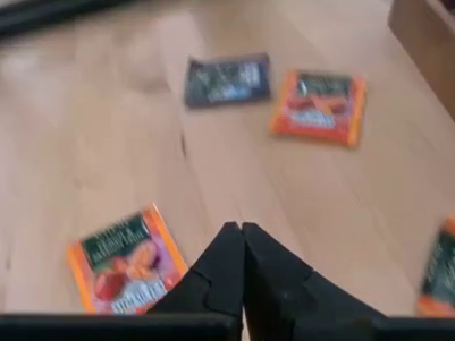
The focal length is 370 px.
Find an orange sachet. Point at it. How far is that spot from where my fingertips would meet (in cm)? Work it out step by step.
Where the fingertips would meet: pixel (243, 246), depth ~ 10.9 cm
Orange sachet: pixel (125, 257), depth ~ 23.2 cm
Ahead = object depth - fingertip depth = 23.2 - 10.9 = 12.3 cm
Right of the fingertips ~ -6.2 cm
Down from the fingertips ~ 2.8 cm
Total distance = sqrt(ahead**2 + right**2 + down**2) = sqrt(12.3**2 + (-6.2)**2 + 2.8**2) = 14.1 cm
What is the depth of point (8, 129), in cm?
35.2
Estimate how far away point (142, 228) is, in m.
0.246
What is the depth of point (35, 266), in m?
0.246
